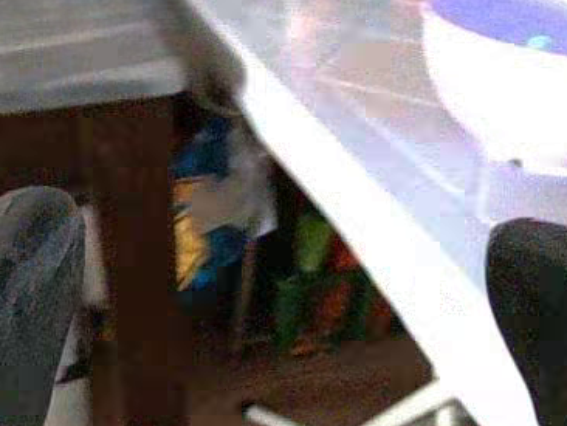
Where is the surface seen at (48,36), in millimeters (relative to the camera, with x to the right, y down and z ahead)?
(-166, -125, 432)

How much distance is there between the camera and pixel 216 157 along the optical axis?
34.03 inches

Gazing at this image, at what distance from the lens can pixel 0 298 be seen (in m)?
0.068

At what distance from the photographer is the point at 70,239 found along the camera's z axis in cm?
9.0

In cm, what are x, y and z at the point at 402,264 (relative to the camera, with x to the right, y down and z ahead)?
(4.9, 2.1, 26.7)

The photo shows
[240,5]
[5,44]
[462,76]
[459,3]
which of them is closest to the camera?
[462,76]

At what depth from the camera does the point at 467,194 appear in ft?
0.899

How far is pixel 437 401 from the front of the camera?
63.6 centimetres

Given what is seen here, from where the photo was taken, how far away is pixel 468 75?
275mm

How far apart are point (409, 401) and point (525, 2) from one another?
468 mm

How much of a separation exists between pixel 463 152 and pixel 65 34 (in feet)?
0.951

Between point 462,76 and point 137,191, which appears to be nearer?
point 462,76

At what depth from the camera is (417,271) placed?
257 mm

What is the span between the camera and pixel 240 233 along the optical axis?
0.816 m

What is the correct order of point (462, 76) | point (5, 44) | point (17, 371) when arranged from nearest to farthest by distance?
point (17, 371) → point (462, 76) → point (5, 44)

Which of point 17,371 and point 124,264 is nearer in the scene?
point 17,371

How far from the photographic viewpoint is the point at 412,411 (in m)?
0.678

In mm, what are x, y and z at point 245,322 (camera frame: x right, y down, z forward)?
(-67, 189, 1098)

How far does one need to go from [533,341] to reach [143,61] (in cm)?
35.1

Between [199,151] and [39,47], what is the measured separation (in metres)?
0.459

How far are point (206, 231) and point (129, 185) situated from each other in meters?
0.374

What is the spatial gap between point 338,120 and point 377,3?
0.824 ft

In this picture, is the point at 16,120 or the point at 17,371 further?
the point at 16,120
